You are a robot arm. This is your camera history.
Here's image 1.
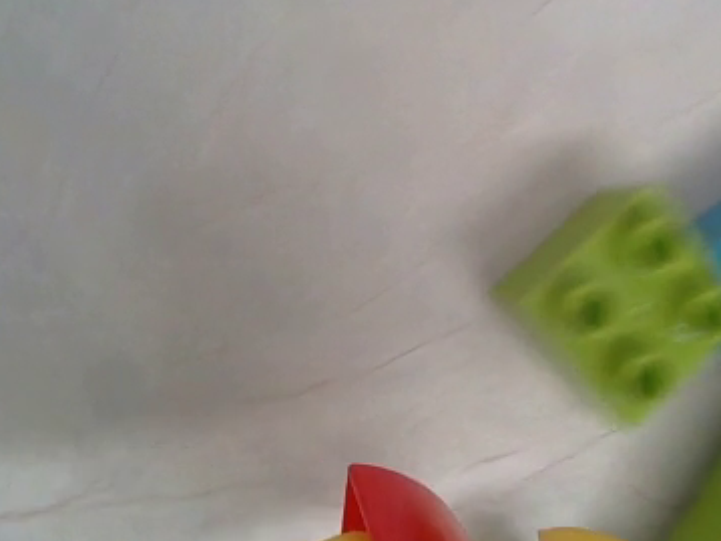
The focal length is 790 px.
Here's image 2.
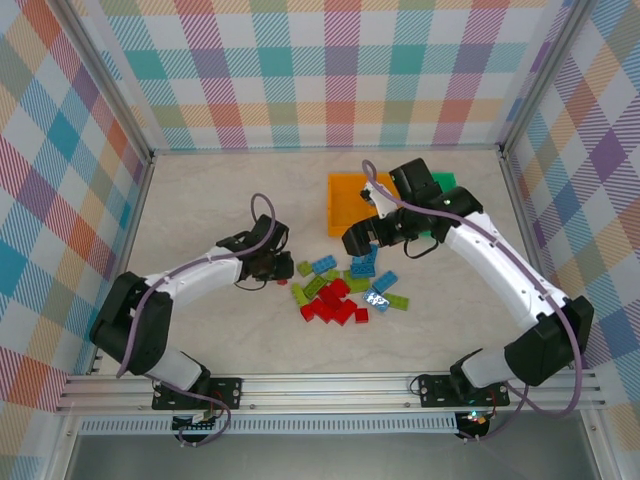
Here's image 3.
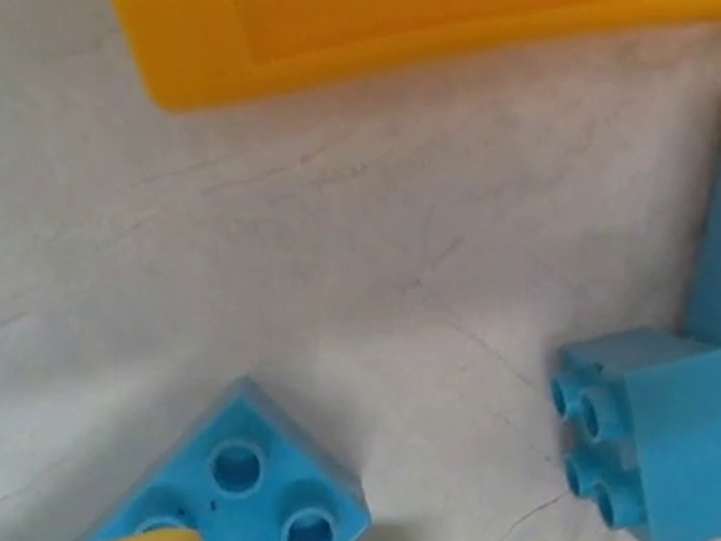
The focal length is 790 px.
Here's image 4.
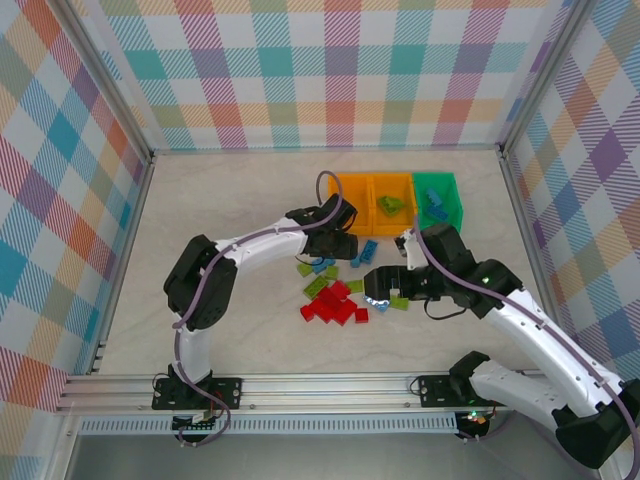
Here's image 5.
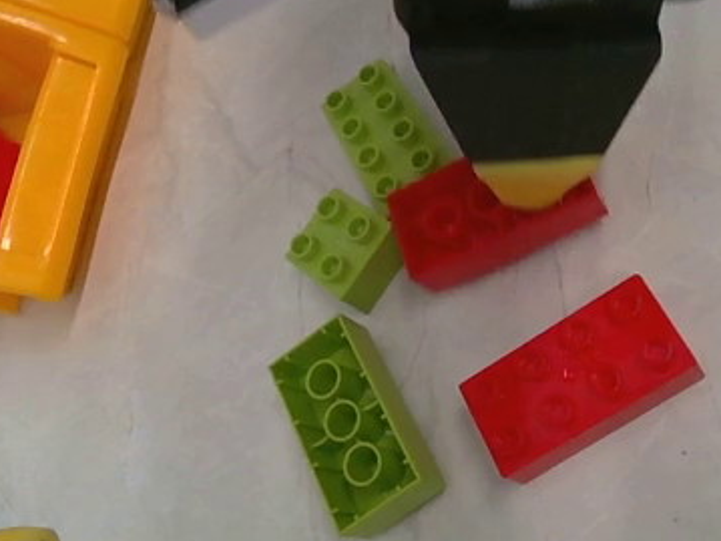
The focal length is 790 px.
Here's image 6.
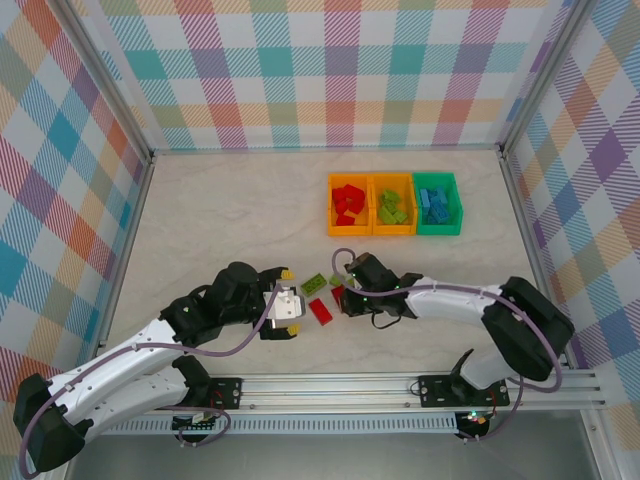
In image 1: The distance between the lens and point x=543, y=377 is 0.15 metres.
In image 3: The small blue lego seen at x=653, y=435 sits 0.13 metres from the camera.
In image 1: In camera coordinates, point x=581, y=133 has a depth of 0.15 metres.
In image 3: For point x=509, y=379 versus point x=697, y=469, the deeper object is point x=509, y=379.
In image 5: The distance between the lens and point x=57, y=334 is 0.36 metres.
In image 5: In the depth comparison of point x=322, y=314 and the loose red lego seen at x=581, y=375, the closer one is the loose red lego seen at x=581, y=375.
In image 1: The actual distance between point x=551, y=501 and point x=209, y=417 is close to 0.07 metres.
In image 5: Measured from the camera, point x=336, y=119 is 0.31 metres away.
